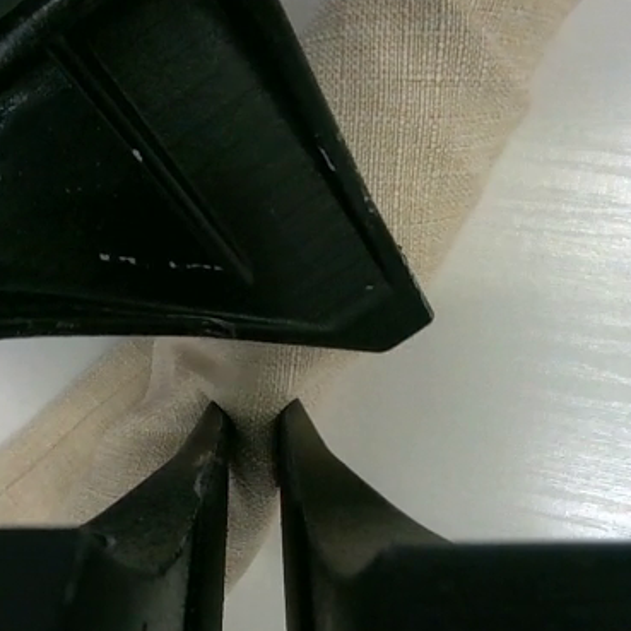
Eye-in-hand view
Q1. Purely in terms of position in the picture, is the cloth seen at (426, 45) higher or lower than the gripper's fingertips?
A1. higher

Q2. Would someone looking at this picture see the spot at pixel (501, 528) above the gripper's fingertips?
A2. no

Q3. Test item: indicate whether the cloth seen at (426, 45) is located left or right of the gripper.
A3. right

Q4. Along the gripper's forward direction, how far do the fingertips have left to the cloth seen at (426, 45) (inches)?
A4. 1.2

